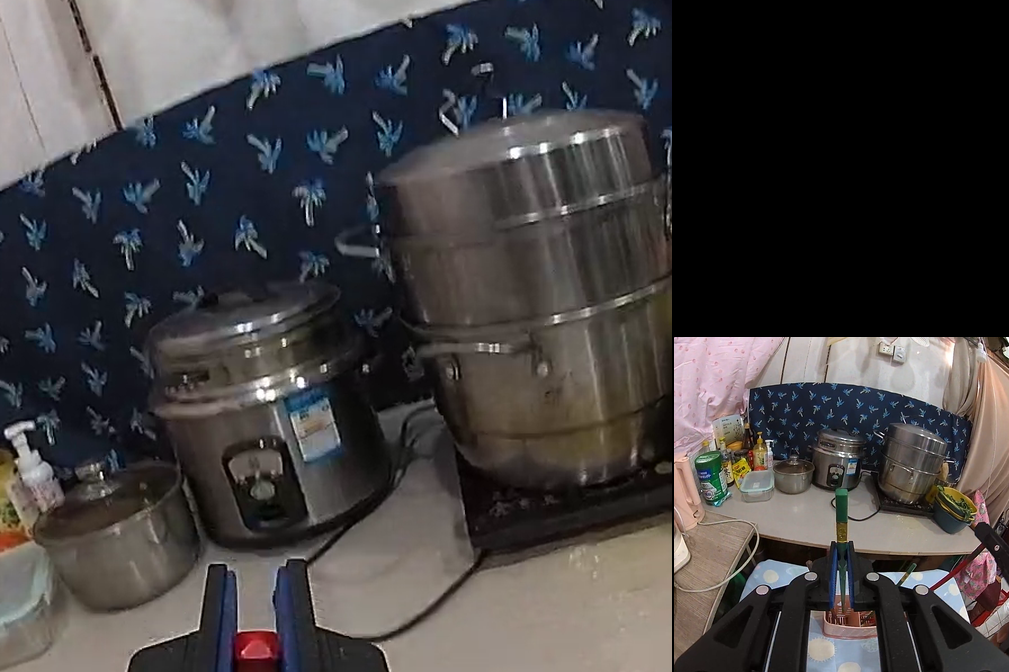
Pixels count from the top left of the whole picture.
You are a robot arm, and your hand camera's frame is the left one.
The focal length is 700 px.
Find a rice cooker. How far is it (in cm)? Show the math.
Pixel: (272, 414)
Opposite edges: (169, 442), (365, 394)
Size in pixels = √((365 - 169)² + (442 - 394)²) = 202 px
Actual size ≈ 22.2 cm
Distance from the camera = focal length · actual size / size in pixels = 700 · 22.2 / 202 = 76.9 cm
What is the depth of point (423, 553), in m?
0.68
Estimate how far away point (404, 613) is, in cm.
60.1
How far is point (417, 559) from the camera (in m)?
0.67
